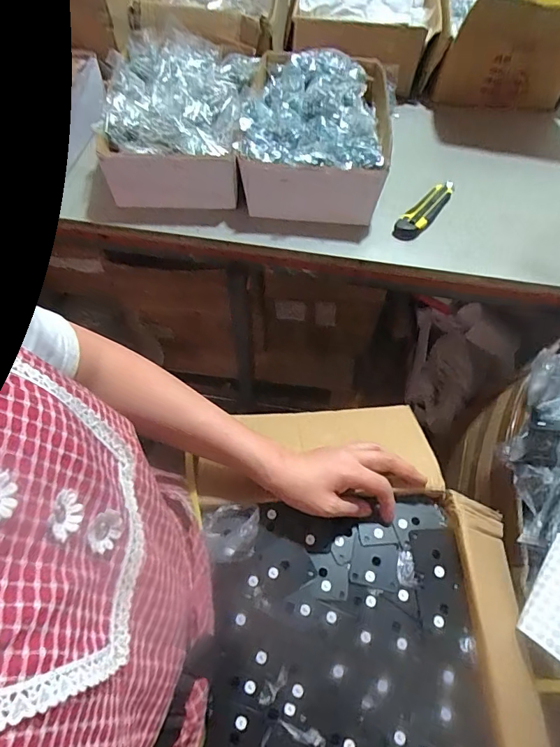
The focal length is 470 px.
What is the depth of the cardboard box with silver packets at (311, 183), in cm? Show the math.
Edge pixels: (287, 54), (287, 222)
True span: about 27.9 cm
Apparent span = 222 - 54 = 168 px
Depth = focal length * true span / apparent span = 470 * 27.9 / 168 = 78.1 cm
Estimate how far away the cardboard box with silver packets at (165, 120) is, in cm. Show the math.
Edge pixels: (173, 32), (173, 208)
True span: about 29.8 cm
Apparent span = 208 - 32 = 176 px
Depth = focal length * true span / apparent span = 470 * 29.8 / 176 = 79.6 cm
